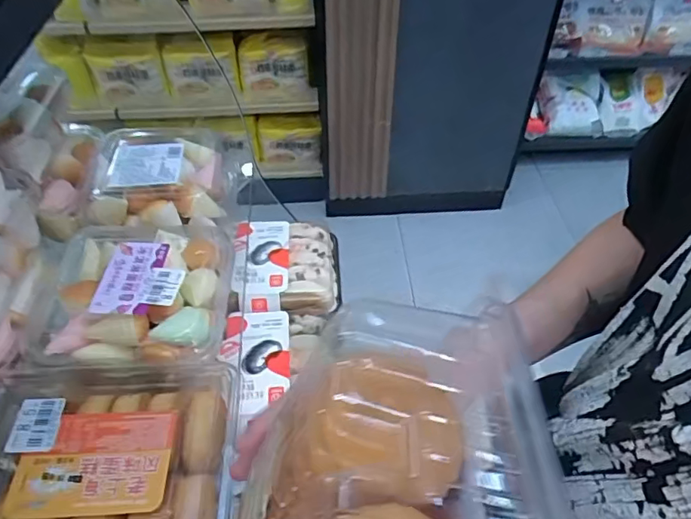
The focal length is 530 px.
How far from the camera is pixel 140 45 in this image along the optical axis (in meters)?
1.41

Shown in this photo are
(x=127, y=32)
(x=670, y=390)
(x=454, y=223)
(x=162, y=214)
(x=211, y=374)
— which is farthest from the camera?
(x=454, y=223)

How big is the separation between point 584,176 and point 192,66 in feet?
4.40

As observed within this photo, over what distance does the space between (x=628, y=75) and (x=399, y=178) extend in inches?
36.14

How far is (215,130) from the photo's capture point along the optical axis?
1.59m

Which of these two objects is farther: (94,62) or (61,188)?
(94,62)

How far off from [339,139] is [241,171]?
0.33m

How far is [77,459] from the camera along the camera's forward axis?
357 mm

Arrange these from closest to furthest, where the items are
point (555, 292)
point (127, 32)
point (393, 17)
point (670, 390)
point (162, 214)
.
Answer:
point (670, 390) → point (555, 292) → point (162, 214) → point (127, 32) → point (393, 17)

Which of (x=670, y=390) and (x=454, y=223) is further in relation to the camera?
(x=454, y=223)

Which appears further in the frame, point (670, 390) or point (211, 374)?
point (211, 374)

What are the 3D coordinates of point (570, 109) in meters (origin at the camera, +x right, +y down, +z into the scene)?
(0.797, -0.530, 1.886)

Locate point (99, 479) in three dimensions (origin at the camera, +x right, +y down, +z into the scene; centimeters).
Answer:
(-16.1, 14.4, 34.9)

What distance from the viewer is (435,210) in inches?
72.37

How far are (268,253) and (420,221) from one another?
1.20 m

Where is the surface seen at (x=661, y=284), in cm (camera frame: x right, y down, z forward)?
(16.1, 1.3, 27.2)

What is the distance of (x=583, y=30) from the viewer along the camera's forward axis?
1.69 metres

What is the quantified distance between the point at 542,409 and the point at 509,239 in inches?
66.60

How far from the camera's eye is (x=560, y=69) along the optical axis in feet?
5.85

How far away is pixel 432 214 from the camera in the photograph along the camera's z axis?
5.999 ft

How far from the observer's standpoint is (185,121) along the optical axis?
5.072 ft

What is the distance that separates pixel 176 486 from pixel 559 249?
175.9 cm

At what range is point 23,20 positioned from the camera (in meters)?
1.30
